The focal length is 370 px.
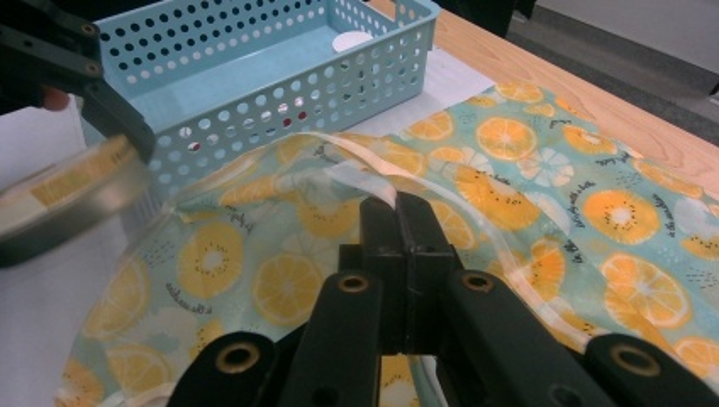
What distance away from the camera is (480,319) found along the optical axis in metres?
0.061

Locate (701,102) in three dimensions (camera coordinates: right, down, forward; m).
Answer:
(1.202, -0.353, 1.288)

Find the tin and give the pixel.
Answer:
[68, 199]

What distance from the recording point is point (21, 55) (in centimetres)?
15.4

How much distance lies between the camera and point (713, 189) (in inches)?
12.01

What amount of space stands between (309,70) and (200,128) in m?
0.091

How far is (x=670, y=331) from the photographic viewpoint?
0.218 meters

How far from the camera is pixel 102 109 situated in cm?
16.9

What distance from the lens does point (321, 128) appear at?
1.093 feet

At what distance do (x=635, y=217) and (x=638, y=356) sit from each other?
0.255 m

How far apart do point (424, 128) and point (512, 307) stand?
28.4 cm

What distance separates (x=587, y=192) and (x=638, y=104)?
4.496 ft

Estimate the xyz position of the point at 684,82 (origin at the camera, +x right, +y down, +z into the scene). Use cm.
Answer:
(118.3, -44.0, 133.3)

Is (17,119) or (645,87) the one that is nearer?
(17,119)

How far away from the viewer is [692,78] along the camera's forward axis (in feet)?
4.304

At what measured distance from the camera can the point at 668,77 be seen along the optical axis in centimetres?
136.6

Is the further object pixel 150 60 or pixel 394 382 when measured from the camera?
pixel 150 60

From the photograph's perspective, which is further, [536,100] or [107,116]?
[536,100]
